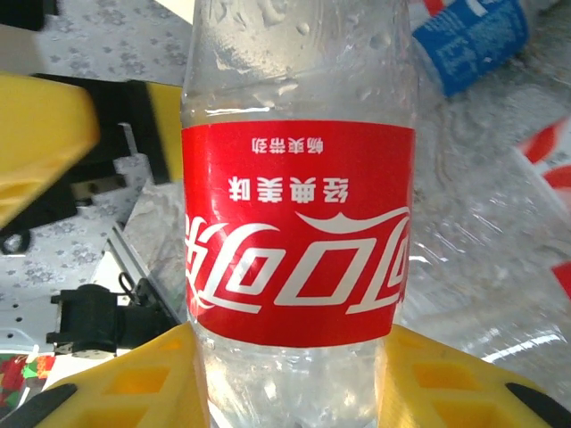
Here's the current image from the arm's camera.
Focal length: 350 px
The estimated distance from the spot at pixel column 555, row 78 to the bottle at pixel column 299, row 232 is 12.1 in.
The estimated distance from the spot at pixel column 208, row 105 to the spot at pixel column 451, row 286 is 10.6 in.
The estimated distance from the spot at pixel column 103, row 300 to the spot at pixel column 533, row 399 is 19.6 in.
